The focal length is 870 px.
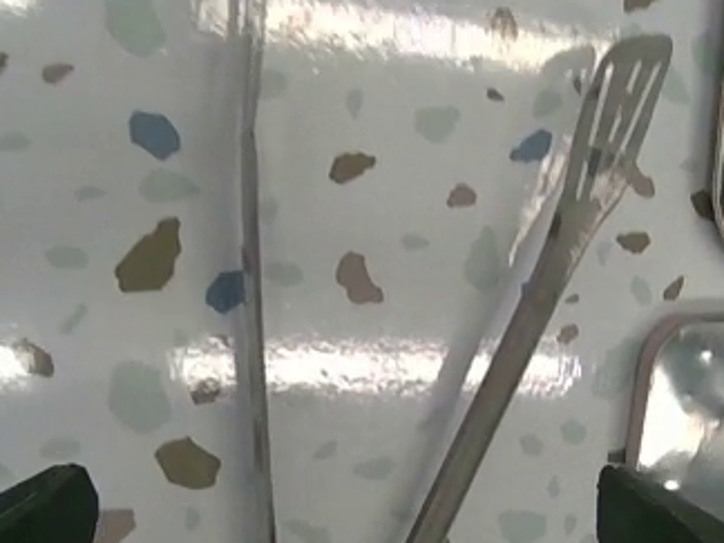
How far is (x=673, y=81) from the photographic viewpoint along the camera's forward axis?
29.9 centimetres

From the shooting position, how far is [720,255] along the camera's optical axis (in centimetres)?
31.4

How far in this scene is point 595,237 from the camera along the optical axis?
0.987ft

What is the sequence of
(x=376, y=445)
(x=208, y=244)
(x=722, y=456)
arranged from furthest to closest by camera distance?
(x=722, y=456)
(x=376, y=445)
(x=208, y=244)

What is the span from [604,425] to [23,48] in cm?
22.7

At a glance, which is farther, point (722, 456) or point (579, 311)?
point (722, 456)

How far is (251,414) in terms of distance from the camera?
280 mm

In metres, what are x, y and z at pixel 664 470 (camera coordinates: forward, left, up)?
(0.322, -0.115, -0.075)

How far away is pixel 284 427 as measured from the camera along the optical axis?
28.3 centimetres

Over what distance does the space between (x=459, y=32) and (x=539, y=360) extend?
0.372ft

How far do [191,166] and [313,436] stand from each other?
0.095 m

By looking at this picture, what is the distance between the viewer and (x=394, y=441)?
29.3 centimetres

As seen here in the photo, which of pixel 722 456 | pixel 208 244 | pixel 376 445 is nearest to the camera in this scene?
pixel 208 244

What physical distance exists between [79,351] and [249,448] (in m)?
0.061

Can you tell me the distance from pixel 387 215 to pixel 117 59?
0.093m

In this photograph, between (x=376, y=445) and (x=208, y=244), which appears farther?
(x=376, y=445)

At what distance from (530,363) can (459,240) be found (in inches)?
2.04

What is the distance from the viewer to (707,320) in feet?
1.034

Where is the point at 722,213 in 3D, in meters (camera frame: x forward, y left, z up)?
(0.303, -0.127, 0.020)

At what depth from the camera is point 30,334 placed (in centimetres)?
25.9

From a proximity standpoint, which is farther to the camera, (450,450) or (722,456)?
(722,456)

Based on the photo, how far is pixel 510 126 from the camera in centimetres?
28.7

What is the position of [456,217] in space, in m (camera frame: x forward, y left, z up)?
(0.287, -0.031, 0.017)
